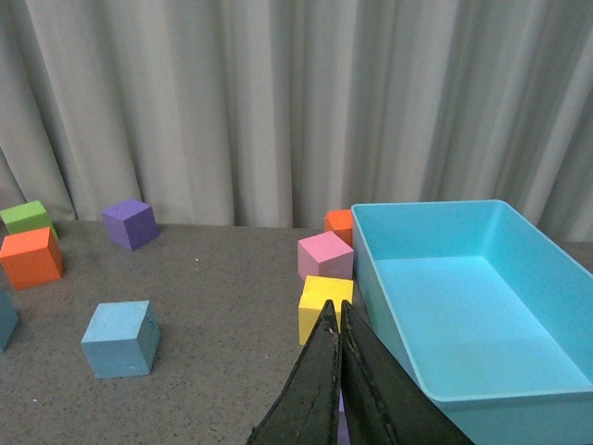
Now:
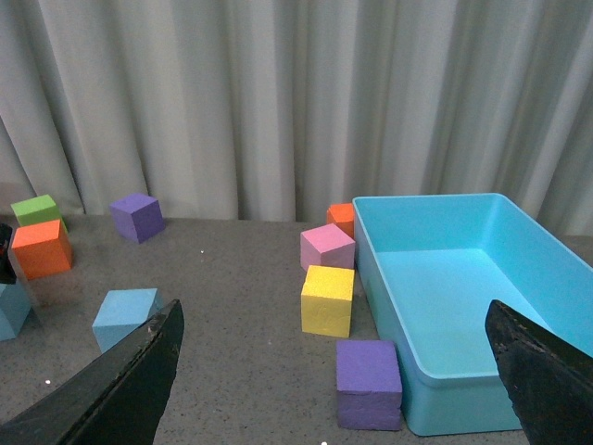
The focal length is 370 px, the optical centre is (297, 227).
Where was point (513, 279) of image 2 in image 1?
[515, 288]
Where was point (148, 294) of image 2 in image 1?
[140, 307]
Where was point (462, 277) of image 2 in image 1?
[463, 286]
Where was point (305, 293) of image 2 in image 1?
[303, 305]
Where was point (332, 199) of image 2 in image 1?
[330, 204]
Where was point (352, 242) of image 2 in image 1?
[351, 251]
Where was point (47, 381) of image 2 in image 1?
[34, 399]
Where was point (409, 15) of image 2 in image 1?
[408, 17]
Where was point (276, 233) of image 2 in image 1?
[273, 239]
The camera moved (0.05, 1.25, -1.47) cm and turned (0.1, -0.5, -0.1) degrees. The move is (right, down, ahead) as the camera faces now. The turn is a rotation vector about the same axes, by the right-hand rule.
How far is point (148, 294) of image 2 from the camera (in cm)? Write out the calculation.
Same point in image 1: (140, 307)
Lens distortion: small
Corrected for the turn = (140, 307) rotated by (-0.1, 0.5, 0.1) degrees = (144, 307)
Shift in y = 307 - 294 = 13 px
Pixels from centre = 307 - 227 = 80 px
Depth = (focal length * move down - pixels from centre * move ahead) / shift = (370 * 1.25 - 80 * (-1.47)) / 13 = (462.5 - (-117.6)) / 13 = 580.1 / 13 = 44.6 cm
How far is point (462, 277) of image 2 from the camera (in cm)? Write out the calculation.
Same point in image 1: (463, 286)
Lens distortion: small
Corrected for the turn = (463, 286) rotated by (-0.1, 0.5, 0.1) degrees = (467, 287)
Shift in y = 287 - 277 = 10 px
Pixels from centre = 287 - 227 = 60 px
Depth = (focal length * move down - pixels from centre * move ahead) / shift = (370 * 1.25 - 60 * (-1.47)) / 10 = (462.5 - (-88.2)) / 10 = 550.7 / 10 = 55.1 cm
